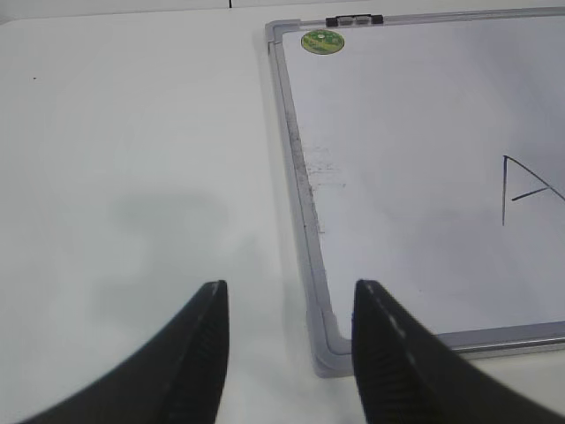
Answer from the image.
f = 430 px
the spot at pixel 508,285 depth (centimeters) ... 33.0
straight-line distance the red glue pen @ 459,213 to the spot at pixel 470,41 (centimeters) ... red glue pen not visible
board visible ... yes
